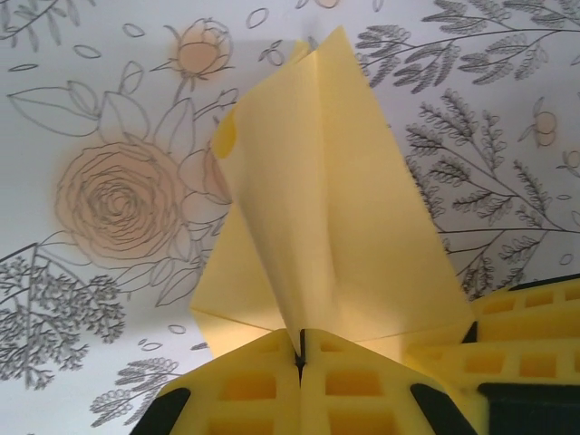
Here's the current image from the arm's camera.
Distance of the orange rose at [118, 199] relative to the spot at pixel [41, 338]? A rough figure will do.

5 cm

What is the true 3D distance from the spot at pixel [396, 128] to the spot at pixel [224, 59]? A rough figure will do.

6 cm

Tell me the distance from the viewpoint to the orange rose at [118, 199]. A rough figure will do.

11 cm

